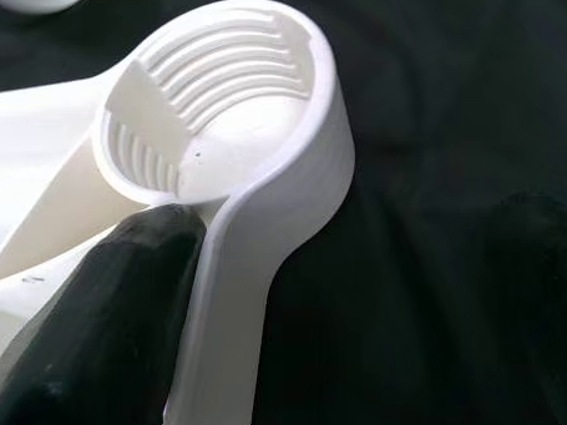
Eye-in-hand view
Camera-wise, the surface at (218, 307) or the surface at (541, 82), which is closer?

The surface at (218, 307).

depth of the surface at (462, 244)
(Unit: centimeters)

About 11.5 cm.

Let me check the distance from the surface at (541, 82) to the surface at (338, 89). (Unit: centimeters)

About 5.7 cm.

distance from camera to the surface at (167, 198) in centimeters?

About 11.3 cm.

